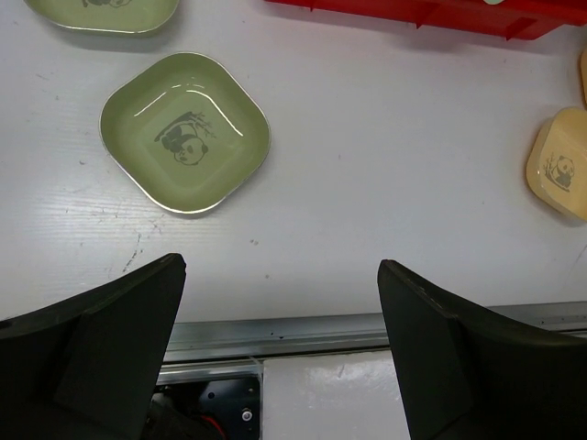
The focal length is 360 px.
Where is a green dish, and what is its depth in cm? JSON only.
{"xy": [184, 130], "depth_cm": 37.9}
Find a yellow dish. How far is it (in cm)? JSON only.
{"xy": [557, 162], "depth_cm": 51.3}
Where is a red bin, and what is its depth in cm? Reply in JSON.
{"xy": [512, 18], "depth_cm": 44.9}
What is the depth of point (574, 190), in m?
0.52
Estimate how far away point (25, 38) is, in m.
0.35
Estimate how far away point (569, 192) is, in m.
0.52
